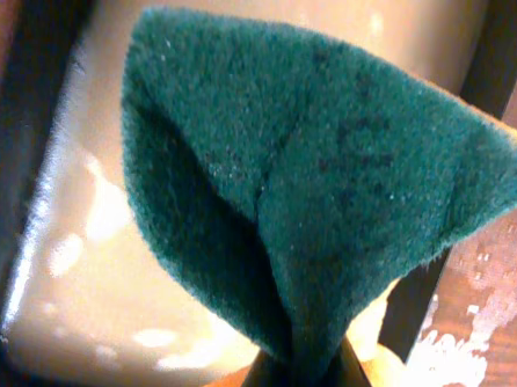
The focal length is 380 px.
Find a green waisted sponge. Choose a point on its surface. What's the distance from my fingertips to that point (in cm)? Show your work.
Where the fingertips would meet: at (305, 342), depth ≈ 9.5 cm
Green waisted sponge: at (315, 169), depth ≈ 7.2 cm
Ahead = object depth - fingertip depth = 7.2 - 9.5 = -2.3 cm
Right of the fingertips ≈ 0.2 cm
Down from the fingertips ≈ -4.1 cm
Straight-line distance = √(ahead² + right² + down²) = √((-2.3)² + 0.2² + (-4.1)²) = 4.7 cm
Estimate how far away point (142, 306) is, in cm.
19.0
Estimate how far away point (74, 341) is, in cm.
18.9
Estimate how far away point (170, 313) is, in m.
0.192
